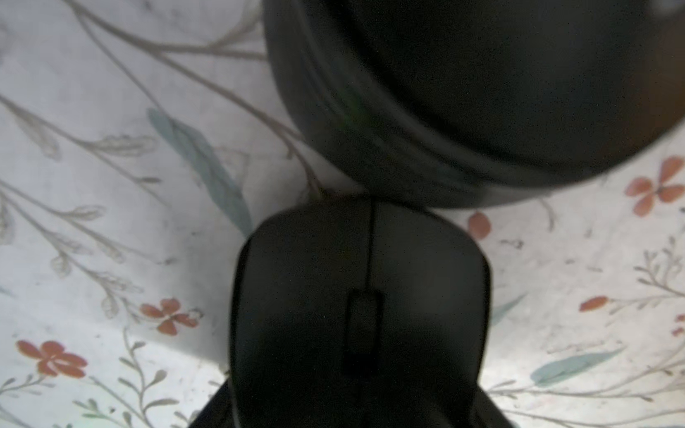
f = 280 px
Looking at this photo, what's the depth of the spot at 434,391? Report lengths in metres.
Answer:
0.063 metres
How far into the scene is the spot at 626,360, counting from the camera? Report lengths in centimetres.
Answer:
9.6 centimetres
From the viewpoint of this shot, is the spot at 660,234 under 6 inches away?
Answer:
Yes
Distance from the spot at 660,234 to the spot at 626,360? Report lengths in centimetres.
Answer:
5.2 centimetres
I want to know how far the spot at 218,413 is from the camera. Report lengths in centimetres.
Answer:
7.1 centimetres
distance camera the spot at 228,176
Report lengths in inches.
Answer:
2.4 inches
